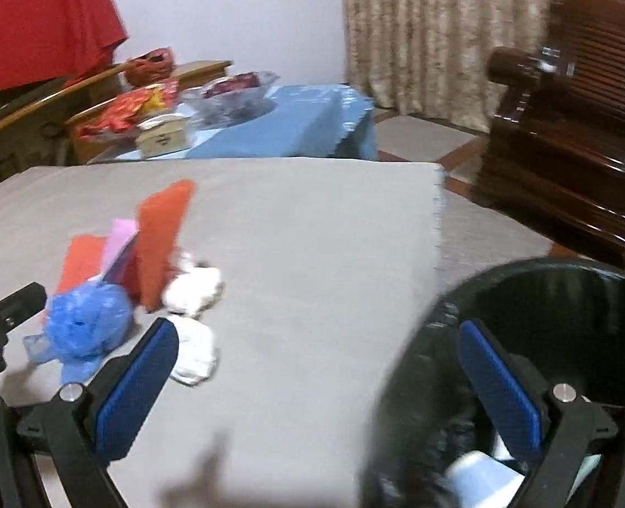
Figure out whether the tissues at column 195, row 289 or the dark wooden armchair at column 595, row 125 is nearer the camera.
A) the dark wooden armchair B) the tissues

B) the tissues

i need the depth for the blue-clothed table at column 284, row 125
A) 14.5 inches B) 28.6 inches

B) 28.6 inches

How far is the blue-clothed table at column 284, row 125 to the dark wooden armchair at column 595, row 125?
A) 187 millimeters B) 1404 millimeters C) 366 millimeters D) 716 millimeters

B) 1404 millimeters

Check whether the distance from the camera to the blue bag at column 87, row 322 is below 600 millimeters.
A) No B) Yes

B) Yes

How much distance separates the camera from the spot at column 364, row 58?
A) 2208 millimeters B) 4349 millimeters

A) 2208 millimeters

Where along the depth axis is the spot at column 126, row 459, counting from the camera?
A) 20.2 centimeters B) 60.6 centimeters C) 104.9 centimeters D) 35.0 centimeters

A) 20.2 centimeters

